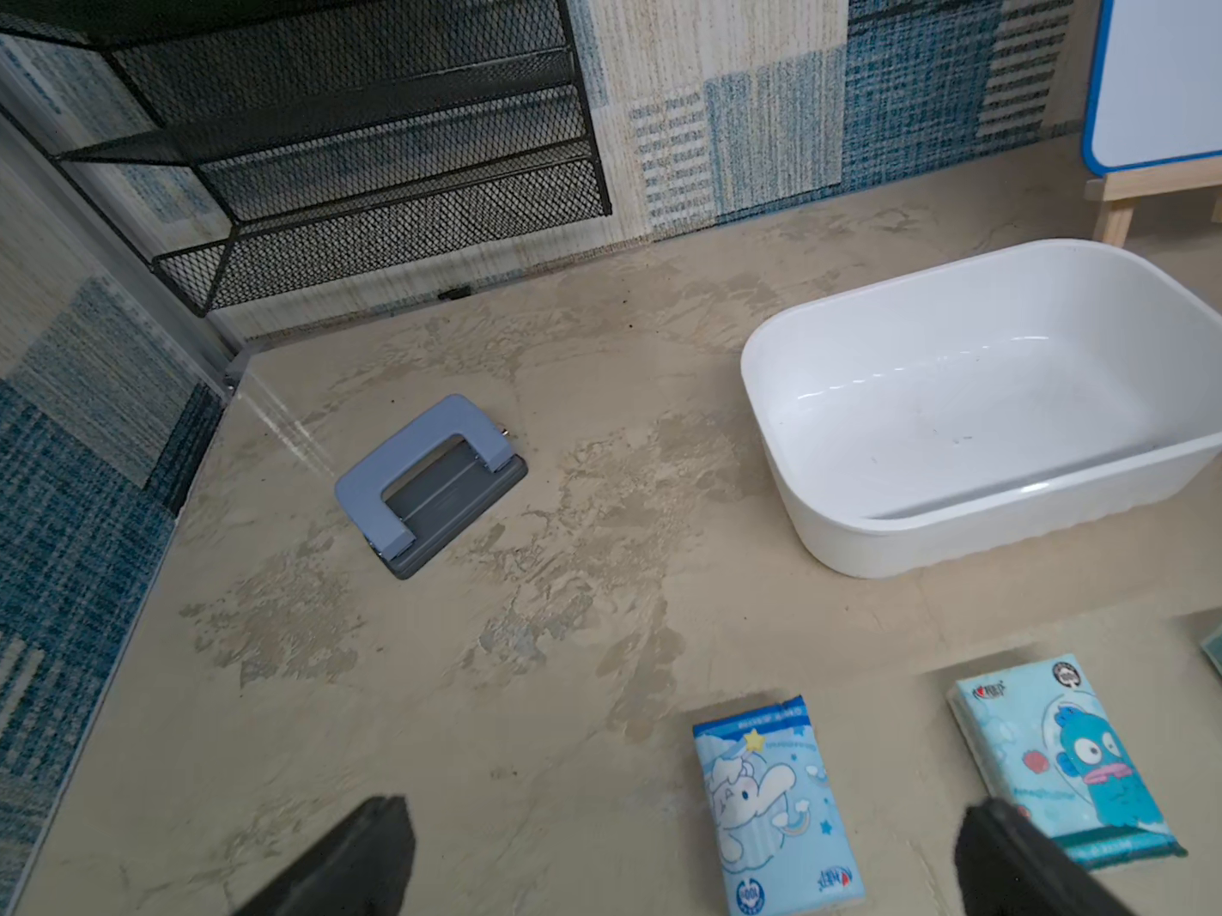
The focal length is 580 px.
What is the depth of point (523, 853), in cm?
25.6
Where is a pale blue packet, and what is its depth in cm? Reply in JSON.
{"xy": [781, 834], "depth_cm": 22.0}
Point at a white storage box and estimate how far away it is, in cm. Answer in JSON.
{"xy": [993, 397], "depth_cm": 36.2}
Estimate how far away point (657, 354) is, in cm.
44.6
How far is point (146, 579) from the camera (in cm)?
45.3
